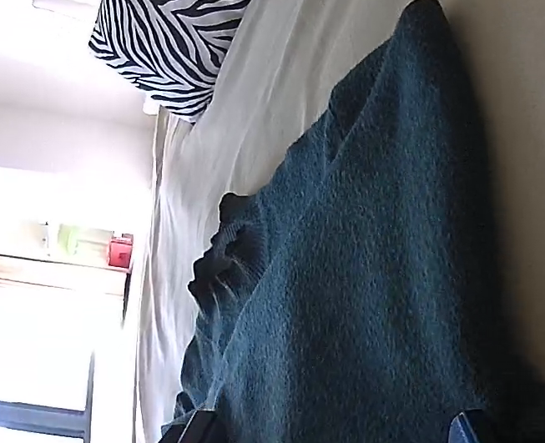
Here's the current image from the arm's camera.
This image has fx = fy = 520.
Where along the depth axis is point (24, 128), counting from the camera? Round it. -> 2.38m
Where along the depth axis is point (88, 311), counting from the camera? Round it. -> 2.85m
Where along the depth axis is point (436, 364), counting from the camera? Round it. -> 0.13m
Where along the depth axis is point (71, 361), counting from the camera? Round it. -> 2.82m
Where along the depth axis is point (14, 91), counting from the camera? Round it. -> 2.36m
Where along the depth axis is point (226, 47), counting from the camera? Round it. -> 0.77m
